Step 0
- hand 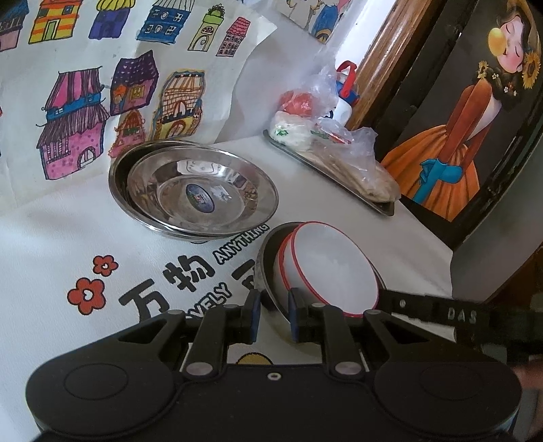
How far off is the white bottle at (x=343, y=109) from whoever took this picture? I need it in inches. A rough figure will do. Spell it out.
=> Twenty inches.
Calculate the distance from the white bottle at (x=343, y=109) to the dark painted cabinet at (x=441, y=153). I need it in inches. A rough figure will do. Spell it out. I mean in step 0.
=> Twenty-four inches.
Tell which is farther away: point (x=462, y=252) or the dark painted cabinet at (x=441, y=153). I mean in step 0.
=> Point (x=462, y=252).
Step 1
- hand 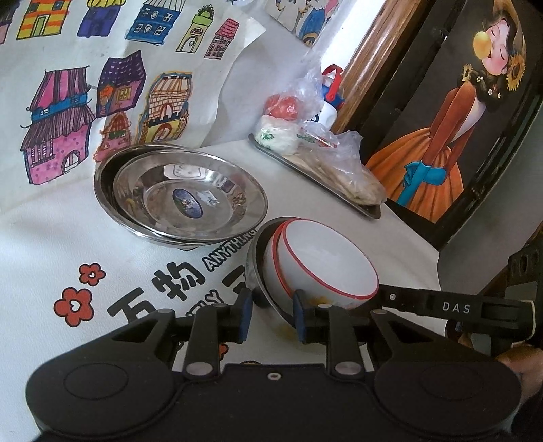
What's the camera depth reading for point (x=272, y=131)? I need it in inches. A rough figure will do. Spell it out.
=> Seventeen inches.
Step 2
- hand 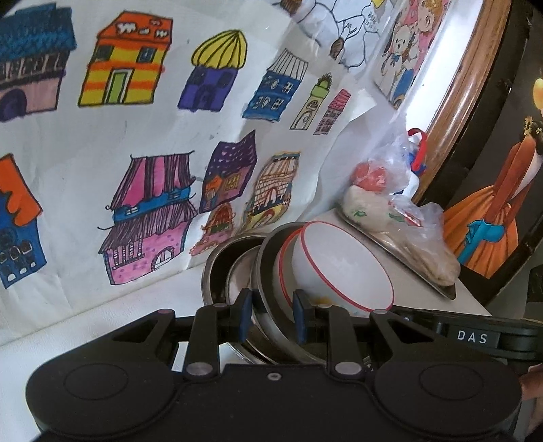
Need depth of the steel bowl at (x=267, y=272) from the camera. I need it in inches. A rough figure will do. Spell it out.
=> Six inches.
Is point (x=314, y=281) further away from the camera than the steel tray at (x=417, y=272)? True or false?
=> False.
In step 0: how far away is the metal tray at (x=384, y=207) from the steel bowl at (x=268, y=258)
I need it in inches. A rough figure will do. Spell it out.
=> Fourteen inches.
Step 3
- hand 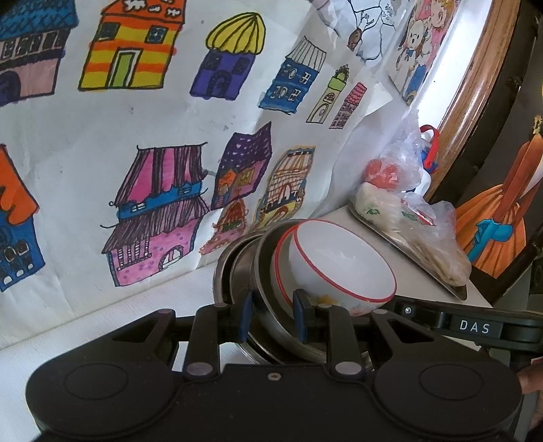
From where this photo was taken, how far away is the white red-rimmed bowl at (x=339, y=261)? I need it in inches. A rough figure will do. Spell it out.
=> Seven inches.
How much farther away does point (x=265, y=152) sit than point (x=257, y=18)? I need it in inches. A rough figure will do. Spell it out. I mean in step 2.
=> Four inches.
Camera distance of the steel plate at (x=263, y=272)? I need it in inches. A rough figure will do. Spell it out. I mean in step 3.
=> Six inches.
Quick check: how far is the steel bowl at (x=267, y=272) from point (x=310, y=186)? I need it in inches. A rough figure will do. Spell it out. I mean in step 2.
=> Eight inches.
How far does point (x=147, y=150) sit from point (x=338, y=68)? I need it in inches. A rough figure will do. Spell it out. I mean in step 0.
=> Nineteen inches.
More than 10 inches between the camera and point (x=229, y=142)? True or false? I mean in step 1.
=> True.
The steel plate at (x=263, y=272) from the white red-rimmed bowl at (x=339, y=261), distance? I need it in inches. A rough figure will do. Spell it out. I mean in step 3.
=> Two inches.
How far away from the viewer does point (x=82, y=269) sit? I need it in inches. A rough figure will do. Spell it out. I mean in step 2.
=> Five inches.
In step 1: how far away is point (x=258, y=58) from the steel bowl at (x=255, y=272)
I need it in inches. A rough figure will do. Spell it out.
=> Fourteen inches.
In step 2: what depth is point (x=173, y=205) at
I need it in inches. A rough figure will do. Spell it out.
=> Seven inches.
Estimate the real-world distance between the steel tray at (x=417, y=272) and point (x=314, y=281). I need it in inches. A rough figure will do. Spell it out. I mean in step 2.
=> Fourteen inches.
